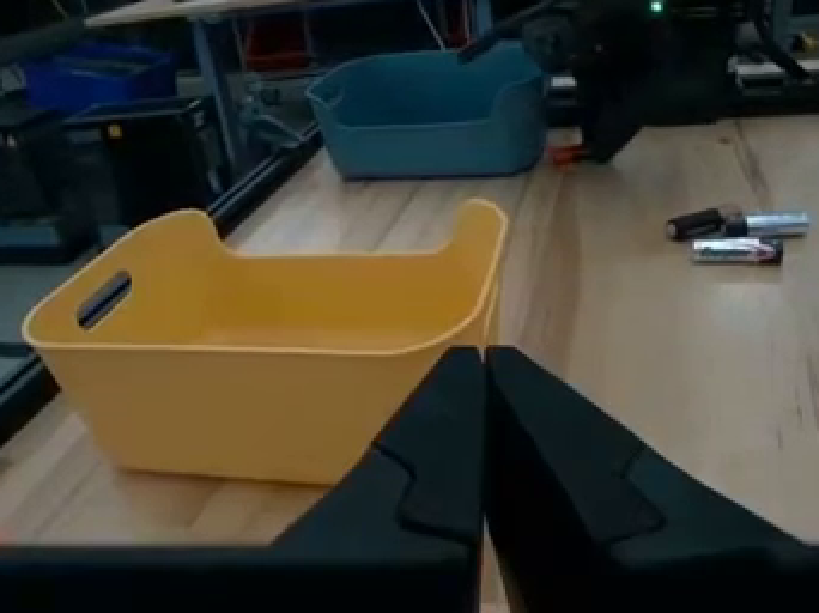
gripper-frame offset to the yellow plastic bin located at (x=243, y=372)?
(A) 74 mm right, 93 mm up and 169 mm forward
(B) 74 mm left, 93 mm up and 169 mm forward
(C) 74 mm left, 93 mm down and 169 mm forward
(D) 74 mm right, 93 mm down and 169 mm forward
C
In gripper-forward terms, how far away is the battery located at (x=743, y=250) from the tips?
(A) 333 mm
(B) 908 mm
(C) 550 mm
A
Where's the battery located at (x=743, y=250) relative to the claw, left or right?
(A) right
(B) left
A
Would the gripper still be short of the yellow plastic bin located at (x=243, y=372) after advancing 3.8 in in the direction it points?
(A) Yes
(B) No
A
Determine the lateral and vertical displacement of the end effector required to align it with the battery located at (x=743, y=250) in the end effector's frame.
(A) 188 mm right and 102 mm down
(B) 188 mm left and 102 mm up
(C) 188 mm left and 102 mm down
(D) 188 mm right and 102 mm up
A
